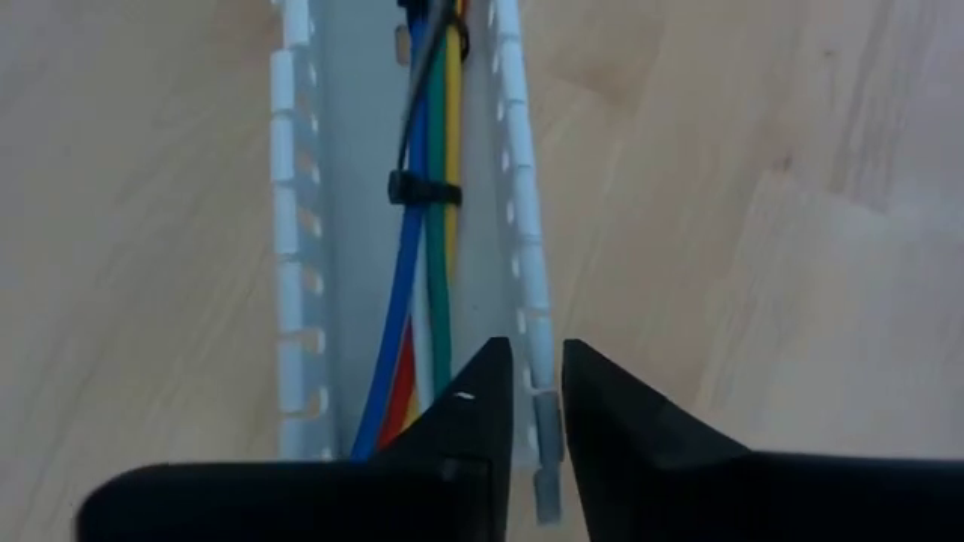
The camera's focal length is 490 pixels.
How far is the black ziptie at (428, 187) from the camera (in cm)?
14.1
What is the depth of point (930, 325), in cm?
15.8
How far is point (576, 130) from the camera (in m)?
0.156
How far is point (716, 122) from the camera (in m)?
0.163
